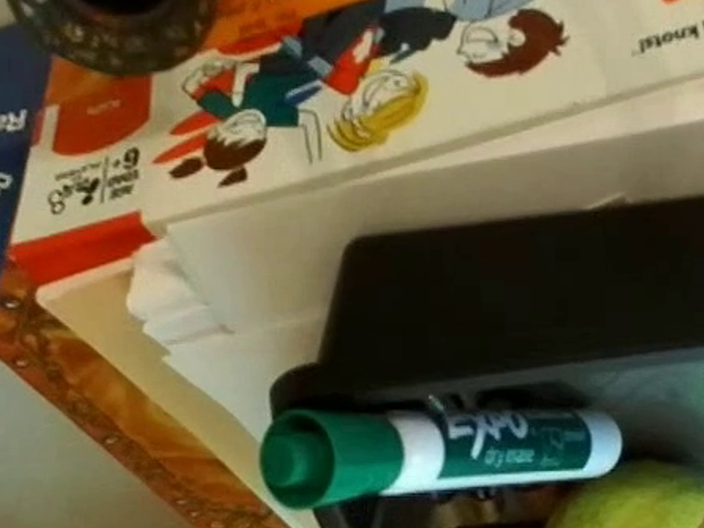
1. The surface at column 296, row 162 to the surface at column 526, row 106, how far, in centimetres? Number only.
5.3
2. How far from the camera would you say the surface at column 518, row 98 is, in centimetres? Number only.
25.2
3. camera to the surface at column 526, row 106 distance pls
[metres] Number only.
0.251
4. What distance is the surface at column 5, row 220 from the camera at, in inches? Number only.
13.7
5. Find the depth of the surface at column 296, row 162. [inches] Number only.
10.5
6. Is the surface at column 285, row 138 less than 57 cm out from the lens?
yes
